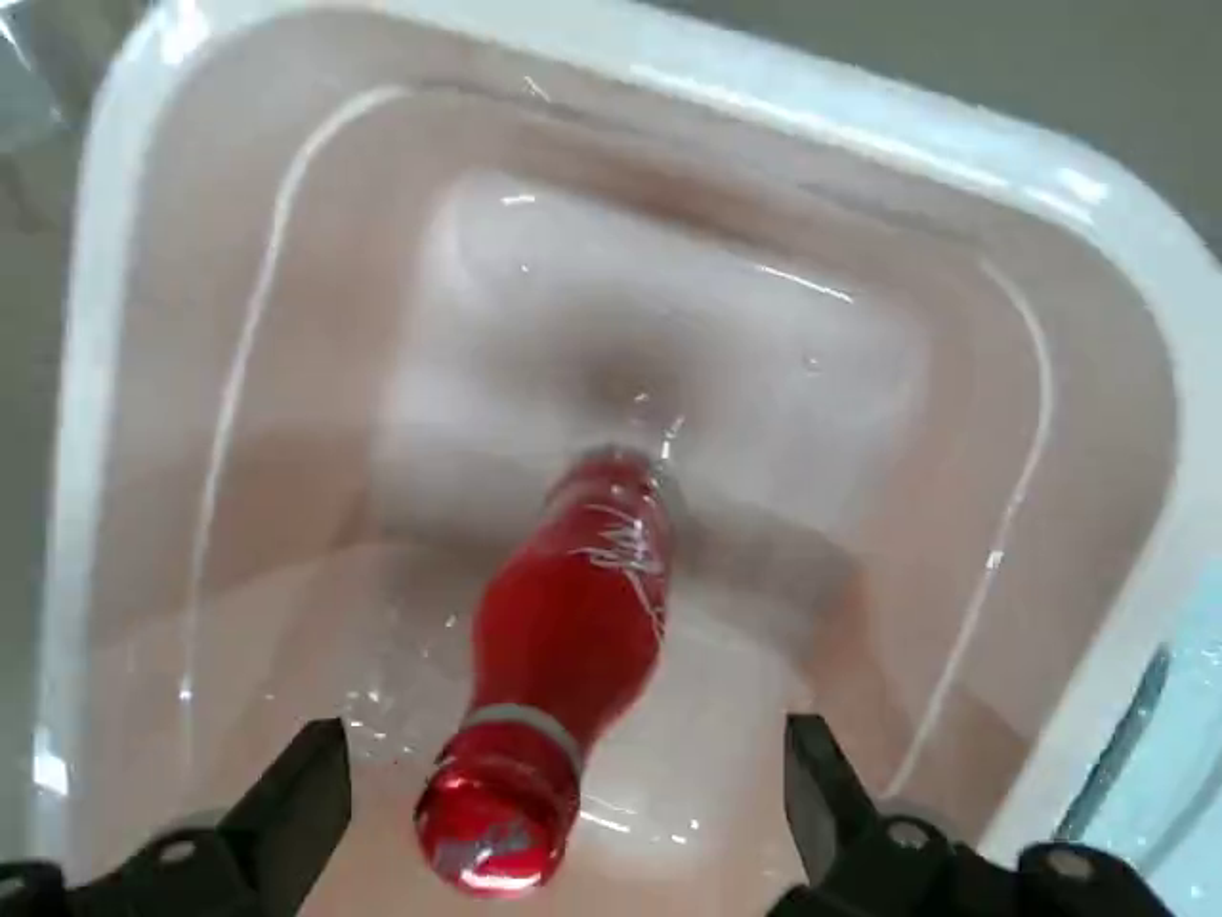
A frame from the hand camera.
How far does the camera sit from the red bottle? around 17.5 centimeters
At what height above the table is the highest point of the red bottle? around 18.3 centimeters
